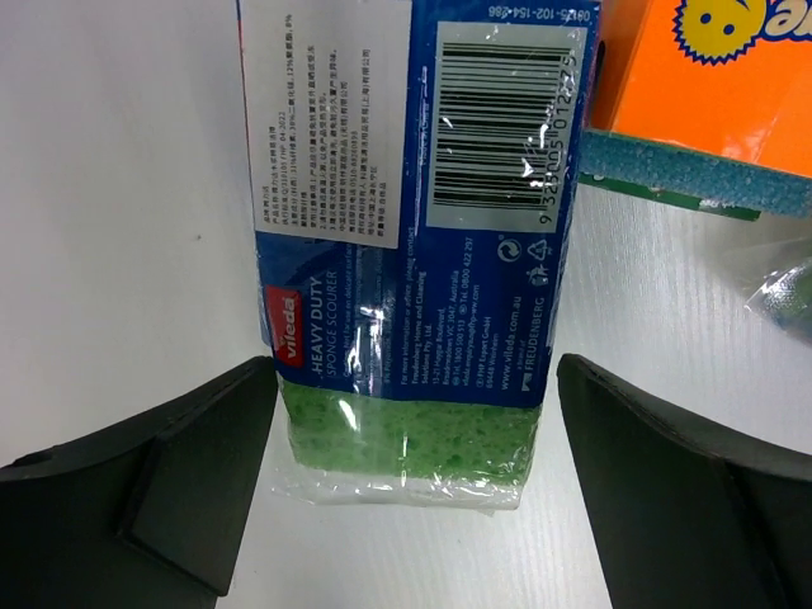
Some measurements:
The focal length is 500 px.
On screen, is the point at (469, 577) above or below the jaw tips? below
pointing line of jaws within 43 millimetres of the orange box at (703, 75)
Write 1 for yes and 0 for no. 0
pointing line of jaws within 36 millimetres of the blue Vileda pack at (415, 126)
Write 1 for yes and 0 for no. 0
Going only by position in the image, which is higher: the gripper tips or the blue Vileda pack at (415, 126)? the blue Vileda pack at (415, 126)
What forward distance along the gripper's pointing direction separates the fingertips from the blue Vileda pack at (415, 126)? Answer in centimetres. 1.1 centimetres
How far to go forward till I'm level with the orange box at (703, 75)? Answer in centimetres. 2.4 centimetres
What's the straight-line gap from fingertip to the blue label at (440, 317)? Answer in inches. 1.5 inches
